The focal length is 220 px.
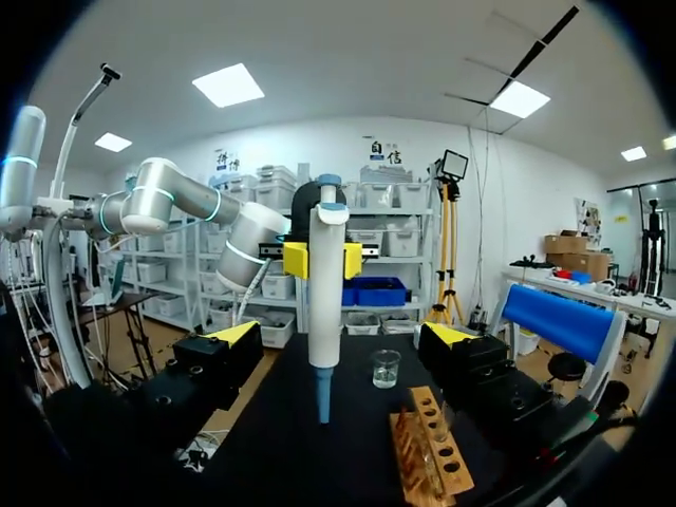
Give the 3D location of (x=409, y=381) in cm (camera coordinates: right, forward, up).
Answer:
(16.8, 46.9, -34.0)

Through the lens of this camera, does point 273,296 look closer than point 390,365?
No

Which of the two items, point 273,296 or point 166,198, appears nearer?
point 166,198

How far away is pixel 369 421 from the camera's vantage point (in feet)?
1.11

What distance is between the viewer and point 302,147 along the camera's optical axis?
244.3 cm

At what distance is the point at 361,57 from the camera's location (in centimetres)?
138.0

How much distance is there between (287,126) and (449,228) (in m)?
2.30

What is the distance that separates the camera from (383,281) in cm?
226.4

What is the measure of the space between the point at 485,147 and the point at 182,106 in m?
3.82

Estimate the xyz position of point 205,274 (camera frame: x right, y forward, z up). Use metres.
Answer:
(-1.404, 1.965, -0.279)

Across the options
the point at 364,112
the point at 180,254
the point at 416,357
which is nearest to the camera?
the point at 416,357

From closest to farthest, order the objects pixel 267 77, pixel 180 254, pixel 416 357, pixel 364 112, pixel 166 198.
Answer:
pixel 166 198 → pixel 416 357 → pixel 267 77 → pixel 180 254 → pixel 364 112

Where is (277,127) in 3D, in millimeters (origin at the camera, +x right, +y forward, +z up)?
(-829, 2462, 1522)

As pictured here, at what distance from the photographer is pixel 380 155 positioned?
2.39m

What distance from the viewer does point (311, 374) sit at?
519mm

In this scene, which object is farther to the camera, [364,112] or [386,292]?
[364,112]

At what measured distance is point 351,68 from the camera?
153.3 centimetres

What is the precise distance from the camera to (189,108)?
69.26 inches

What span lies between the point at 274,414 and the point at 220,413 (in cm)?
120.5

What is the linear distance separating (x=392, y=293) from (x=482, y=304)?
149.3 cm

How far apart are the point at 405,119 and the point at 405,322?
2344mm

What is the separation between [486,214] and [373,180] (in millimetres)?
1494

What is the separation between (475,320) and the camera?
2.30 metres
